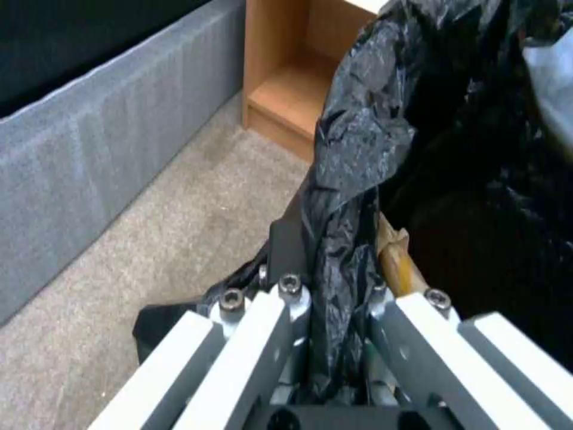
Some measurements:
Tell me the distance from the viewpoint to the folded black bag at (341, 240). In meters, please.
0.10
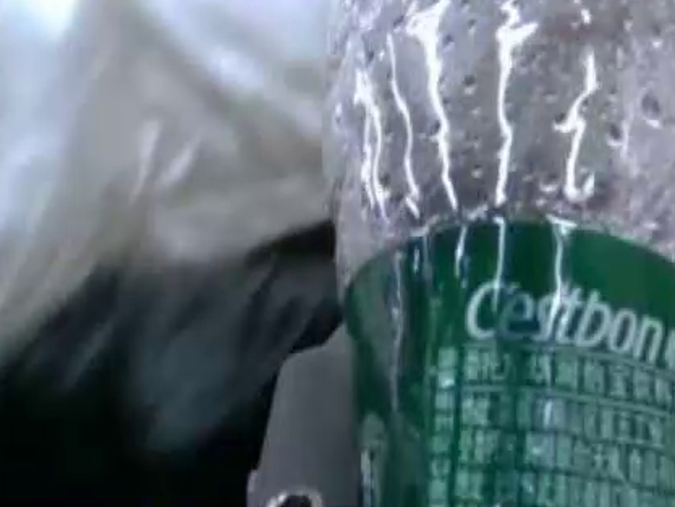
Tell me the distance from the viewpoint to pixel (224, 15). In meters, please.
0.67
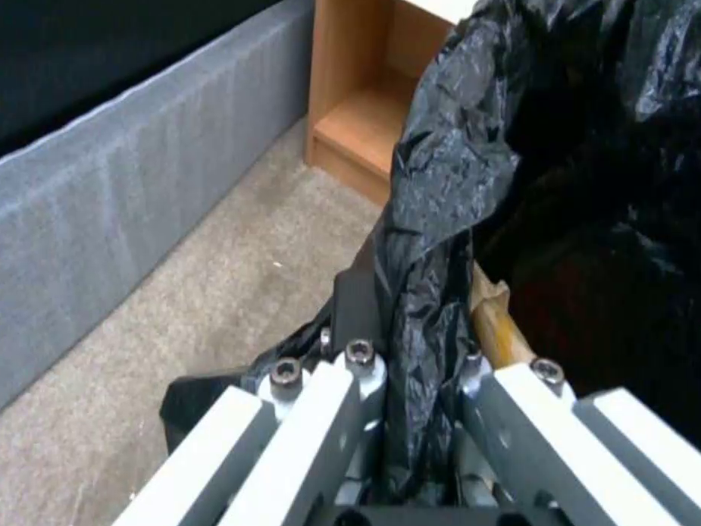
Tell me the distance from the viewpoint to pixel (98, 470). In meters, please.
0.39
